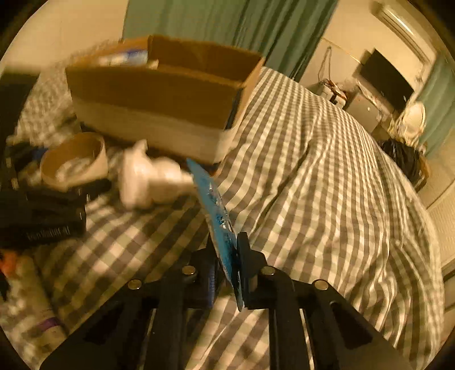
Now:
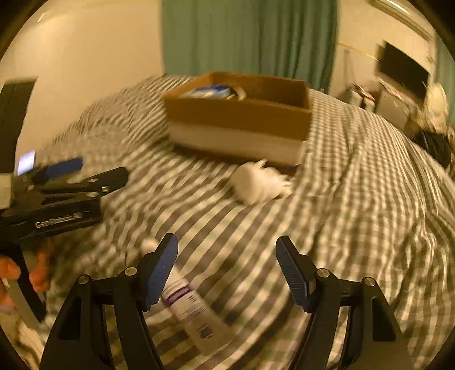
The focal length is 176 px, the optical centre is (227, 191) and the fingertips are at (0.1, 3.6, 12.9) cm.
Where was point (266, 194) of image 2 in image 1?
[151, 196]
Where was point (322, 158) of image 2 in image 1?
[262, 153]
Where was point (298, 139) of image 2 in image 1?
[216, 127]
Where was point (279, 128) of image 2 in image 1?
[191, 108]
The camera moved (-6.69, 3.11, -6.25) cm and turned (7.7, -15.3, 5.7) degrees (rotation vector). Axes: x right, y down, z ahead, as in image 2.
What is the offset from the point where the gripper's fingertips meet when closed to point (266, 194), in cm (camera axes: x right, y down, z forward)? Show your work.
Match in image 1: (151, 196)
Lens distortion: small
With the camera's turn undone = (151, 196) rotated by (-7.7, 15.3, -5.7) degrees = (203, 224)
Parallax in x = 203 − 266 = -63 px
Pixels from centre = 203 − 227 = -24 px
Depth = (focal length × move right − pixels from centre × move ahead) / parallax = (176 × (-6.69) − (-24) × (-6.25)) / (-63) = (-1177.44 − 150) / (-63) = -1327.44 / (-63) = 21.1 cm
Right of the camera = (x − centre x) × depth / focal length = (266 − 227) × 21.1 / 176 = 4.7 cm
Down from the camera = (y − centre y) × depth / focal length = (194 − 191) × 21.1 / 176 = 0.4 cm
From the fingertips = (right, down, depth) − fingertips = (4.7, 0.4, 21.1) − (0.1, 3.6, 12.9) = (4.6, -3.2, 8.2) cm
Between the fingers? no
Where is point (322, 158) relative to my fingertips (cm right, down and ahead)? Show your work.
Match in image 1: (262, 153)
Lens distortion: too large to triangulate
Depth ≈ 27.9 cm
Right of the camera ≈ 17.1 cm
Down from the camera ≈ -5.9 cm
From the fingertips = (right, down, depth) − fingertips = (17.1, -5.9, 27.9) − (0.1, 3.6, 12.9) = (17.0, -9.5, 15.0) cm
Between the fingers? no
